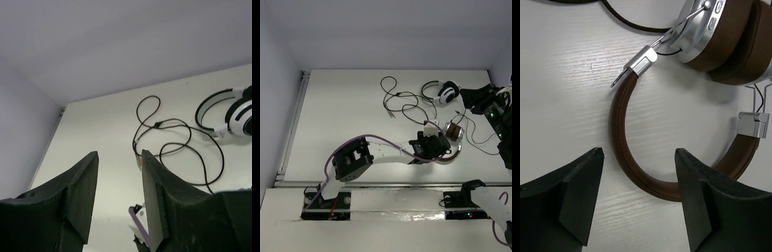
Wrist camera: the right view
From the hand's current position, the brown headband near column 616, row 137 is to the left.
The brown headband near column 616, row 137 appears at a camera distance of 7 inches.
